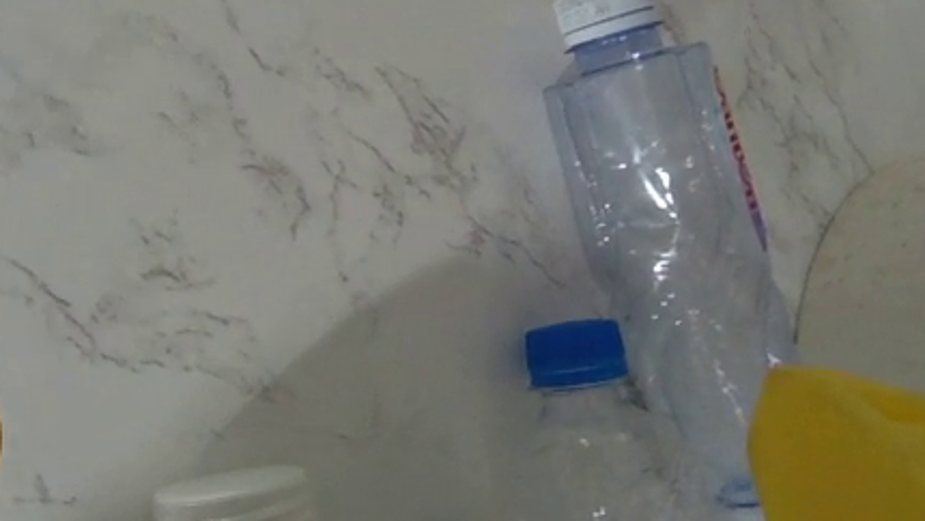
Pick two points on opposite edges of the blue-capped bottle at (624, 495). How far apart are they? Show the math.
Physical span ≈ 5.3 cm
Opposite edges: (521, 510), (694, 485)
Span in the image = √((694 - 521)² + (510 - 485)²) = 175 px
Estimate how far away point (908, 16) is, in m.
0.413
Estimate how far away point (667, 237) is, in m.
0.261
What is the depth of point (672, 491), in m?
0.252
